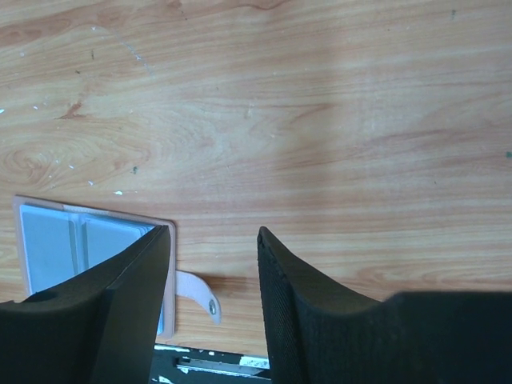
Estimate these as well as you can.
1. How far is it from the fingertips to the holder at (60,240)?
19.5cm
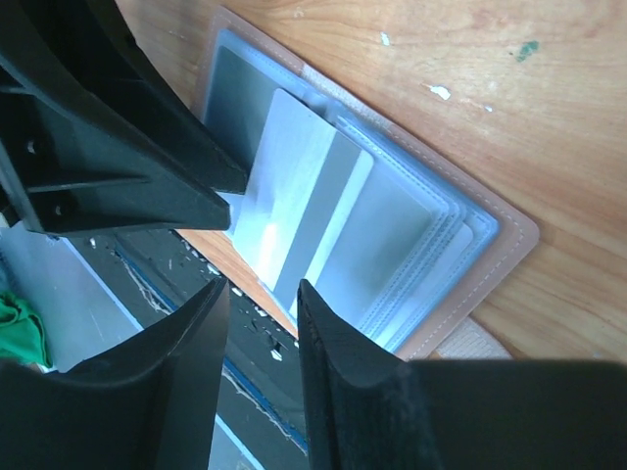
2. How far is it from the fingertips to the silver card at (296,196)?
4.4cm
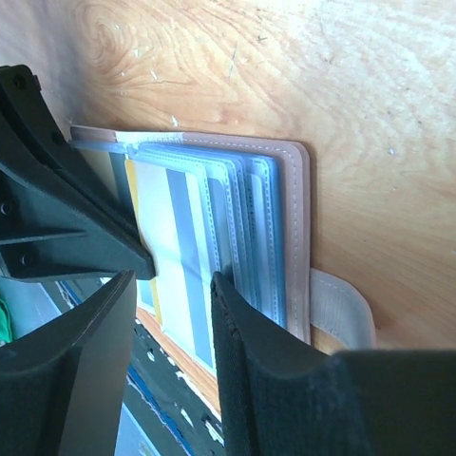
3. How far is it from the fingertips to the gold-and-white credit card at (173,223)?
2.6cm
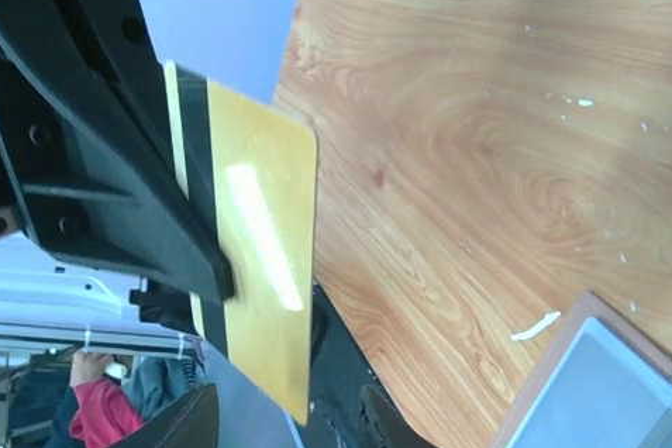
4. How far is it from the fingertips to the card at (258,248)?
3.6cm
